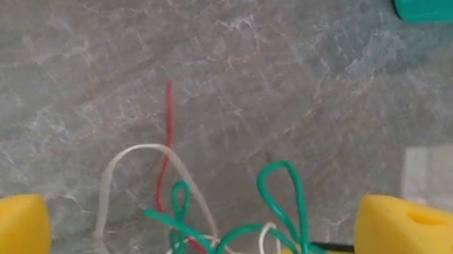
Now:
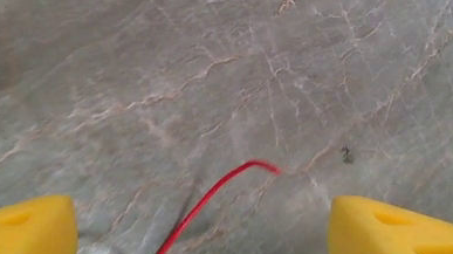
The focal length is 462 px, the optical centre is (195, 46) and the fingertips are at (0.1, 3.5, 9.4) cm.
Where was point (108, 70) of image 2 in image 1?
[137, 96]
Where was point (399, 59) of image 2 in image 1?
[298, 103]
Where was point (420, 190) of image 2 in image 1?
[317, 185]
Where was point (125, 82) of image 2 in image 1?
[145, 103]
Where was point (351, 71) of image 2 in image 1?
[268, 108]
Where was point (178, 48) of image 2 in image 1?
[171, 87]
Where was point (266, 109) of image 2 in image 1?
[219, 125]
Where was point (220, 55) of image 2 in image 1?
[193, 93]
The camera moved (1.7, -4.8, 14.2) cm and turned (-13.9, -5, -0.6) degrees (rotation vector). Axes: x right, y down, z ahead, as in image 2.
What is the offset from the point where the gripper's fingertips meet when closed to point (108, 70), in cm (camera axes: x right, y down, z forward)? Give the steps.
In image 1: (137, 96)
Lens distortion: small
Corrected for the turn = (137, 96) rotated by (13.9, 5, 0.6) degrees = (178, -17)
Shift in y = -17 - 70 = -87 px
Pixels from centre = -17 - 46 = -63 px
Depth = (focal length · move down - pixels from centre · move ahead) / shift = (462 · (-4.8) - (-63) · 14.2) / (-87) = (-2217.6 - (-894.6)) / (-87) = -1323 / (-87) = 15.2 cm
Right of the camera = (x - centre x) · depth / focal length = (108 - 195) · 15.2 / 462 = -2.9 cm
Down from the camera = (y - centre y) · depth / focal length = (70 - 46) · 15.2 / 462 = 0.8 cm
Offset = (right, down, depth) - fingertips = (-2.9, 0.8, 15.2) - (0.1, 3.5, 9.4) = (-3.0, -2.7, 5.8) cm
If I closed now, would that point be between the fingertips? no
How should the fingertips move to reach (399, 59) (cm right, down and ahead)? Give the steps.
In image 1: (298, 103)
Lens distortion: small
Corrected for the turn = (298, 103) rotated by (13.9, 5, 0.6) degrees = (341, -8)
Shift in y = -8 - 59 = -67 px
Pixels from centre = -8 - 46 = -54 px
Depth = (focal length · move down - pixels from centre · move ahead) / shift = (462 · (-4.8) - (-54) · 14.2) / (-67) = (-2217.6 - (-766.8)) / (-67) = -1450.8 / (-67) = 21.7 cm
Right of the camera = (x - centre x) · depth / focal length = (399 - 195) · 21.7 / 462 = 9.6 cm
Down from the camera = (y - centre y) · depth / focal length = (59 - 46) · 21.7 / 462 = 0.6 cm
Offset = (right, down, depth) - fingertips = (9.6, 0.6, 21.7) - (0.1, 3.5, 9.4) = (9.5, -2.9, 12.3) cm
If I closed now, would that point be between the fingertips? no
